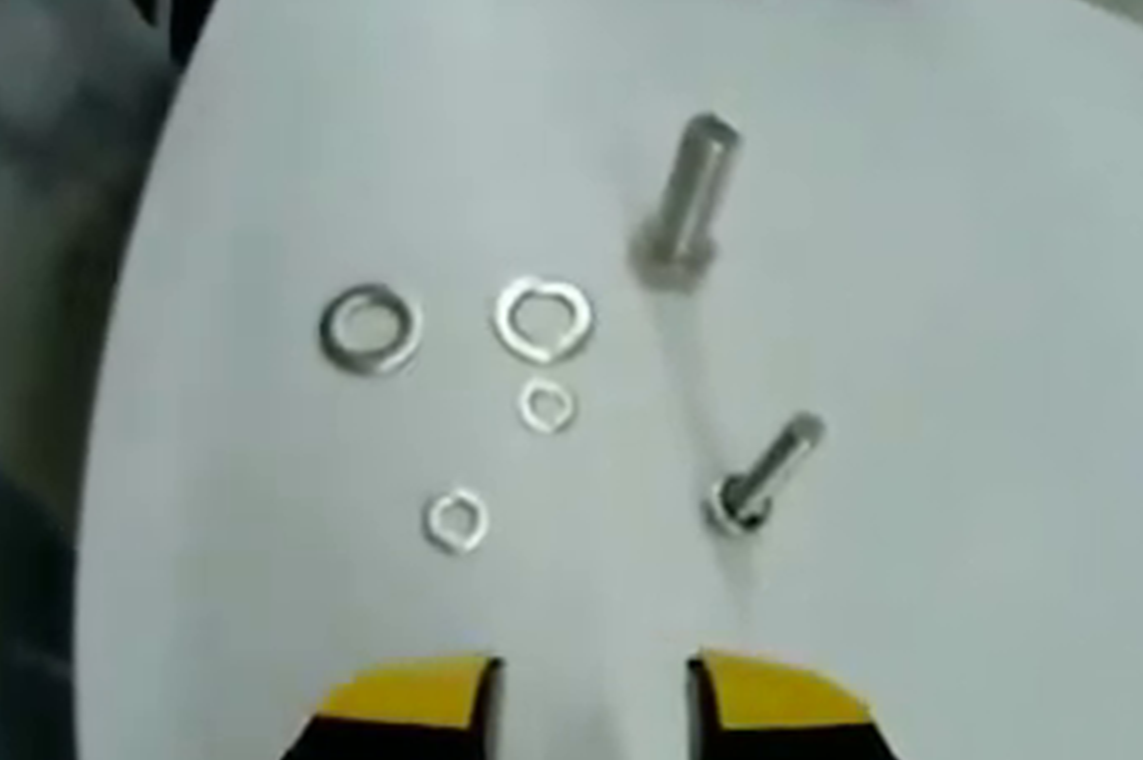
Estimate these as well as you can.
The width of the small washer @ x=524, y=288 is 3.4cm.
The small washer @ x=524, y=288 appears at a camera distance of 25.2cm.
